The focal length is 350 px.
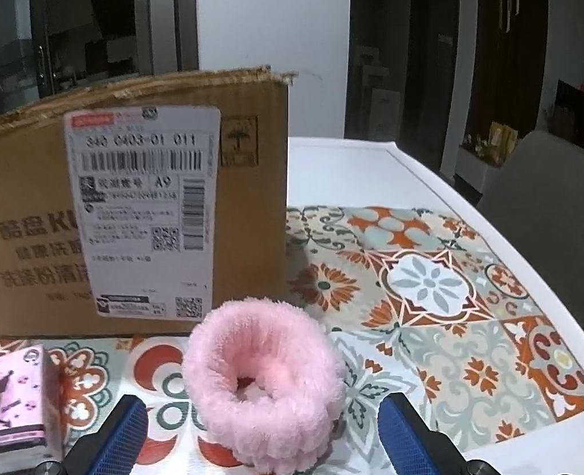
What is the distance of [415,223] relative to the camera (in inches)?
14.26

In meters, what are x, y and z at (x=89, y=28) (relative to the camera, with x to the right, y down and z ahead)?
(-1.957, -2.282, 2.724)

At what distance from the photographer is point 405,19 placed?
9.302 ft

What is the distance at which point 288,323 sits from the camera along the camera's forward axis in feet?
0.527

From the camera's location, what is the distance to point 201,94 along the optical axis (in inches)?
5.45

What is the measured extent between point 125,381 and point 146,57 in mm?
1622

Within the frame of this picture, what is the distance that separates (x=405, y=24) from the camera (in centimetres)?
285.5

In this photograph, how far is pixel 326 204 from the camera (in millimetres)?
386

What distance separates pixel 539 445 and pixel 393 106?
3513 millimetres

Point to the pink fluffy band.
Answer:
(262,394)

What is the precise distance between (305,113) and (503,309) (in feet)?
4.168

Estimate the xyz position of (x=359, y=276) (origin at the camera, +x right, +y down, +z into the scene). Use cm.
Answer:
(5.4, 3.0, 27.5)

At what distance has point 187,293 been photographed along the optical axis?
7.51 inches

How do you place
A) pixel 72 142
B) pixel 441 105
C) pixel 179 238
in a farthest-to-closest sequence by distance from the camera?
pixel 441 105
pixel 179 238
pixel 72 142

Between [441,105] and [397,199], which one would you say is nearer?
[397,199]

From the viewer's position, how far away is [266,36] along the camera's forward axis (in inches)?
47.46

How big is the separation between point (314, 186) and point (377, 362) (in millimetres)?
272

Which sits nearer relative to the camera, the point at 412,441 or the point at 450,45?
the point at 412,441
